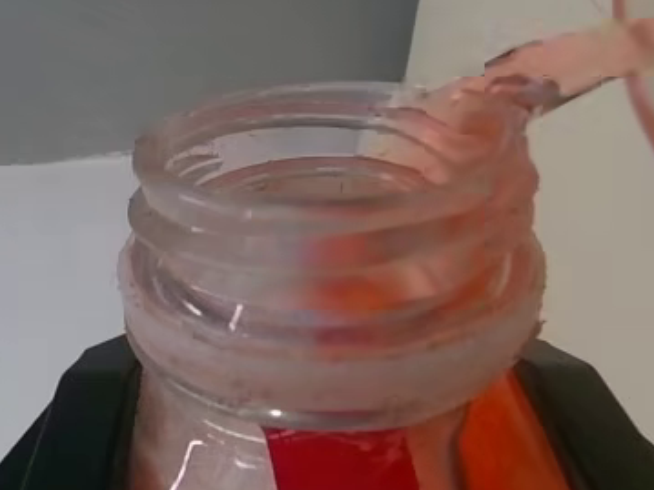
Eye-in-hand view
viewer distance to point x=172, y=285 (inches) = 3
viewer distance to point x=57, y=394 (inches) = 3
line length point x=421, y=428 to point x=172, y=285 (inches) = 1
